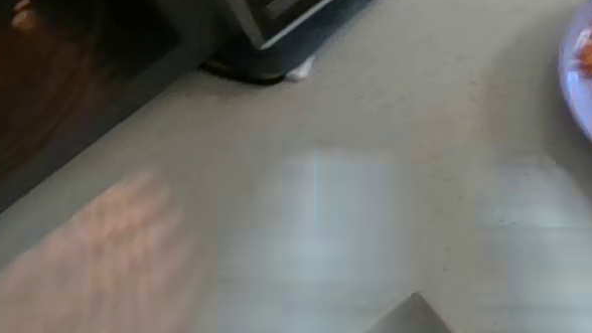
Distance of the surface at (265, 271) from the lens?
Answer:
48.8 cm.
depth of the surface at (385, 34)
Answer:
55.0 cm.
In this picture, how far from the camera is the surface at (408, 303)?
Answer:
45.0 cm.
